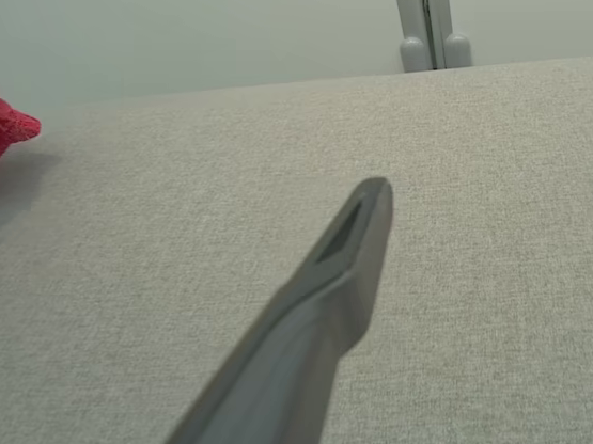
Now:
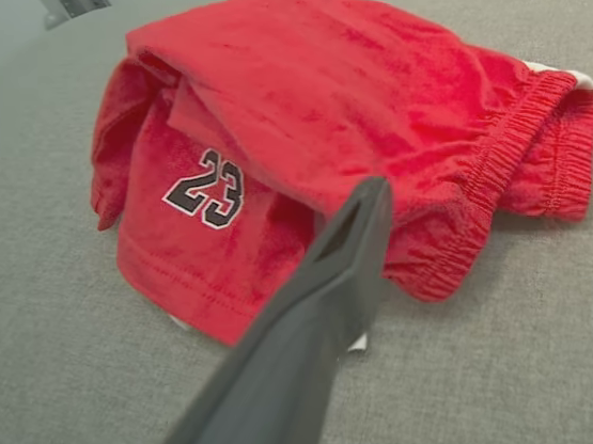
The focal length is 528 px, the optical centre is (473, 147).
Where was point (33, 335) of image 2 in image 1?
out of view
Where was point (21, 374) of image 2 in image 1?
out of view
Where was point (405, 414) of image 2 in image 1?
out of view
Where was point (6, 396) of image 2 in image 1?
out of view
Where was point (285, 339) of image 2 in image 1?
on the gripper
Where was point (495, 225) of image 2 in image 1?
hidden
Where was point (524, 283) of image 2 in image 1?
hidden
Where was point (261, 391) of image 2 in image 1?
on the gripper
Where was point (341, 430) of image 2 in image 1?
out of view
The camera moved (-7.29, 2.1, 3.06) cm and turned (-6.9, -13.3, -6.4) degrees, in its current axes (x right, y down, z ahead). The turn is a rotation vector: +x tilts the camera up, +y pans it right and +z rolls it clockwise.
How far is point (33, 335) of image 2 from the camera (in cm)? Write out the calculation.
In image 1: out of view, so can't triangulate
Estimated depth ≈ 25.0 cm
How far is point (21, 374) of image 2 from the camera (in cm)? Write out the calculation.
In image 1: out of view, so can't triangulate
Estimated depth ≈ 23.8 cm
